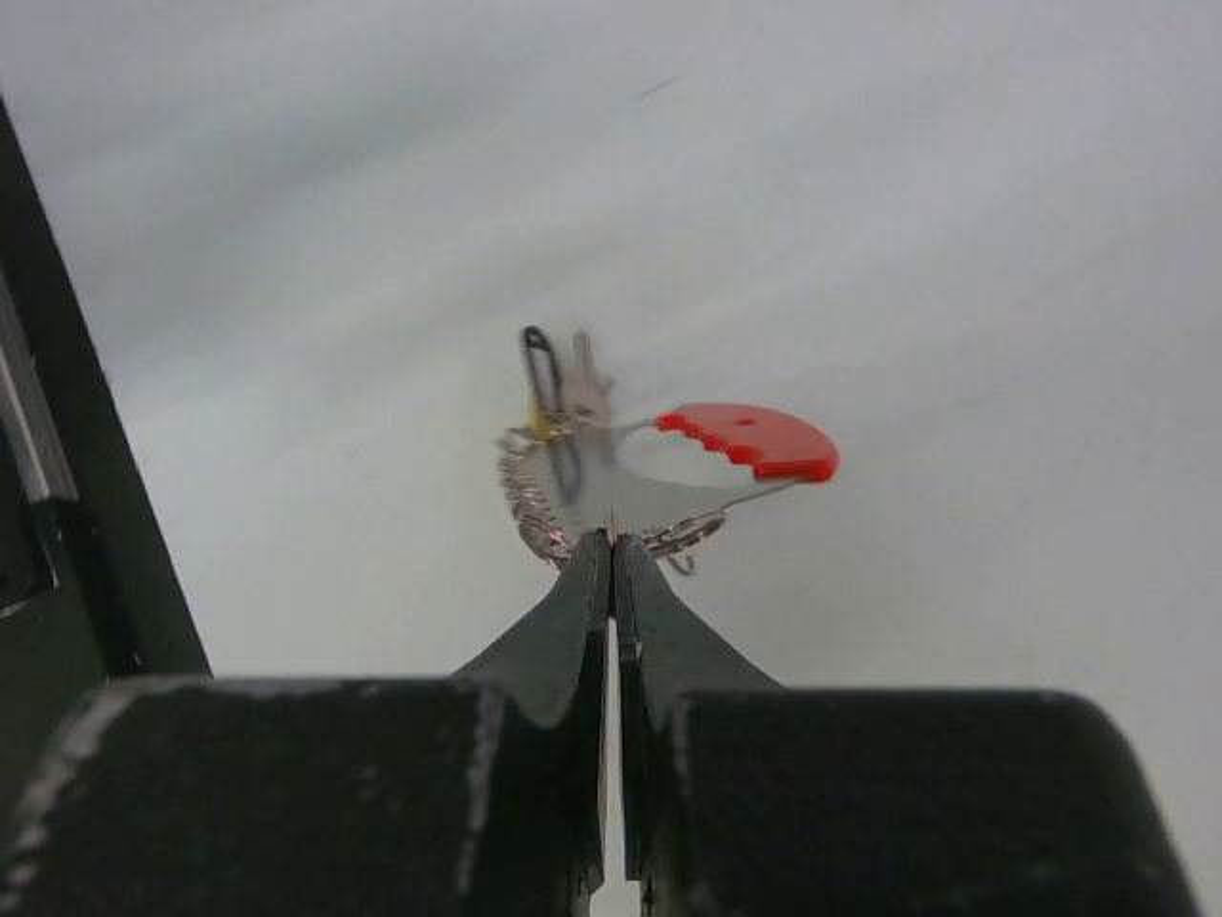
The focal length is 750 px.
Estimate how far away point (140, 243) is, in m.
0.374
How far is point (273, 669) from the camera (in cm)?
33.3
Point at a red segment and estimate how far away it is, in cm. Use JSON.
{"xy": [770, 440], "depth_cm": 35.4}
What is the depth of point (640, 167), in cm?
38.4
